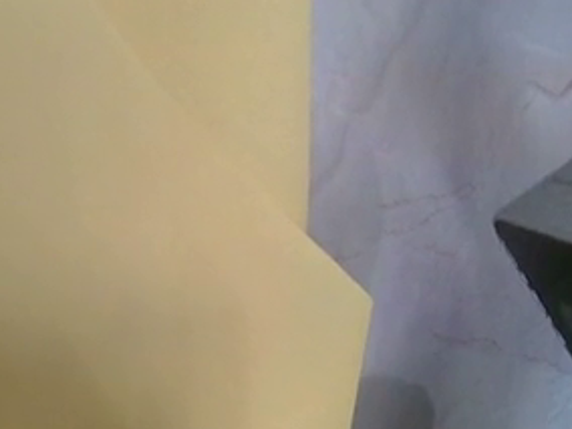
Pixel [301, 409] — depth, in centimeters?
11.0 centimeters.
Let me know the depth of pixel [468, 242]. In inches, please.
5.8 inches.
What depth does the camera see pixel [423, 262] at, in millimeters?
135 millimeters.
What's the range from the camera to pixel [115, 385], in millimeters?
81 millimeters.
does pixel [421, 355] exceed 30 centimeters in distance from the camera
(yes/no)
No.
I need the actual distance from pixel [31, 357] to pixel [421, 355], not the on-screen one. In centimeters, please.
8.3 centimeters.
